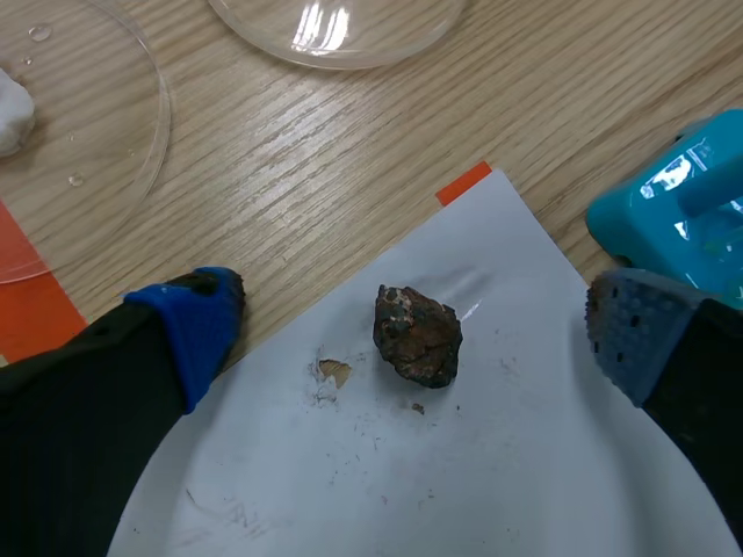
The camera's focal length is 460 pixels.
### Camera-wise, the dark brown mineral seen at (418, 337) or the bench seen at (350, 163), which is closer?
dark brown mineral

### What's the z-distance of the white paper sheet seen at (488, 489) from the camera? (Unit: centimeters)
11.7

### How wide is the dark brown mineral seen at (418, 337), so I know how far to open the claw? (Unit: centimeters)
2.1

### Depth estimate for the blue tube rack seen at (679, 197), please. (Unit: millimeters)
121

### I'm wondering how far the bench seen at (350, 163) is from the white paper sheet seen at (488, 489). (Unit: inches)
3.8

